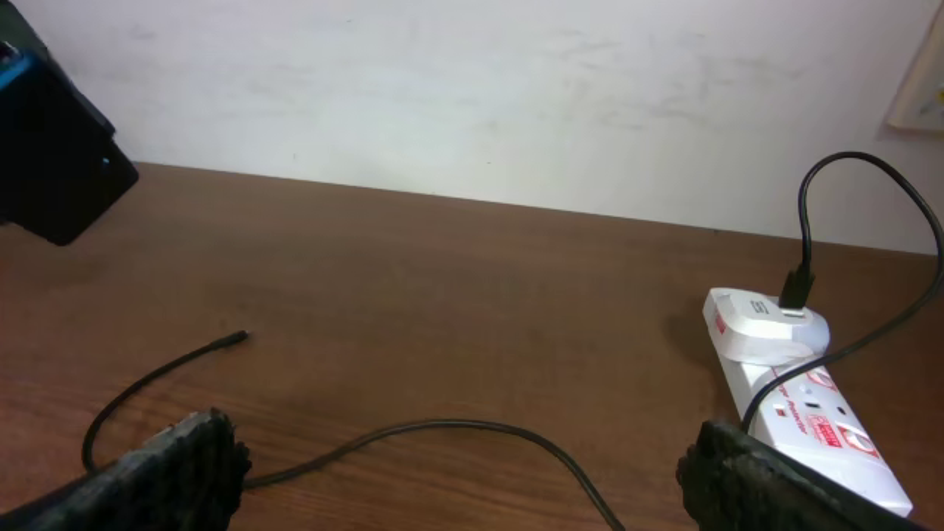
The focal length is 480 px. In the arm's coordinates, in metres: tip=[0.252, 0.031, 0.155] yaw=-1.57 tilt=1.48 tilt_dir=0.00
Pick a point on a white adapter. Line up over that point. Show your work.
White adapter: at (760, 319)
Where the gripper would land: below the picture
Offset right in the picture ≈ 0.204 m
Offset up in the picture ≈ 0.201 m
Picture right, in the arm's axes = (cos(yaw), sin(yaw)) = (cos(-1.57), sin(-1.57)) = (0.001, -1.000)
Picture up, in the arm's axes = (-sin(yaw), cos(yaw)) = (1.000, 0.001)
Move = offset right × picture right + offset up × picture up = 0.204 × (0.001, -1.000) + 0.201 × (1.000, 0.001) = (0.201, -0.204) m
New position = tip + move = (0.252, 0.031) + (0.201, -0.204) = (0.453, -0.173) m
Distance to move = √(0.201² + (-0.204)²) = 0.286 m
Already lined up (within 0.02 m)? 0.286 ≥ 0.02, so no
